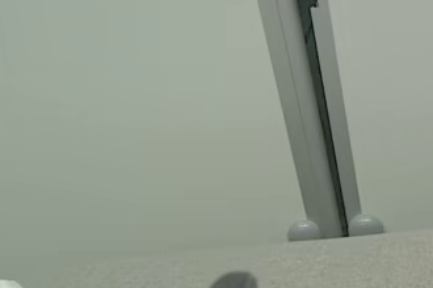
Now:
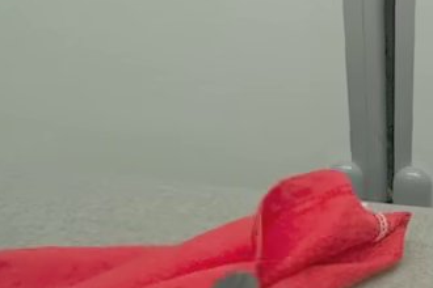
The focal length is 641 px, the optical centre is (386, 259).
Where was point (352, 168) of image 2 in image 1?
[308, 225]
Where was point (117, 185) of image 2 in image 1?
[111, 263]
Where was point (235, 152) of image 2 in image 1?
[198, 231]
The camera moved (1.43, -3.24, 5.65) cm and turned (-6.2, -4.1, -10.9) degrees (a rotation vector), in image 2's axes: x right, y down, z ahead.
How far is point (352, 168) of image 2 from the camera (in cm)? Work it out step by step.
Match in image 1: (308, 225)
Lens distortion: small
Without the rotation = (308, 225) rotated by (6.2, 4.1, 10.9) degrees = (368, 146)
Parallax in y = 146 − 168 = -22 px
Pixels from centre = 146 − 259 = -113 px
Depth = (focal length × move down − pixels from centre × move ahead) ÷ parallax = (641 × (-3.24) − (-113) × 5.65) ÷ (-22) = (-2076.84 − (-638.45)) ÷ (-22) = -1438.39 ÷ (-22) = 65.4 cm
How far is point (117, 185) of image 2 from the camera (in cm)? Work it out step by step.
Match in image 1: (111, 263)
Lens distortion: small
Without the rotation = (111, 263) rotated by (6.2, 4.1, 10.9) degrees = (172, 148)
Parallax in x = 172 − 117 = 55 px
Pixels from centre = 172 − 386 = -214 px
Depth = (focal length × move right − pixels from centre × move ahead) ÷ parallax = (641 × 1.43 − (-214) × 5.65) ÷ 55 = (916.63 − (-1209.1)) ÷ 55 = 2125.73 ÷ 55 = 38.6 cm
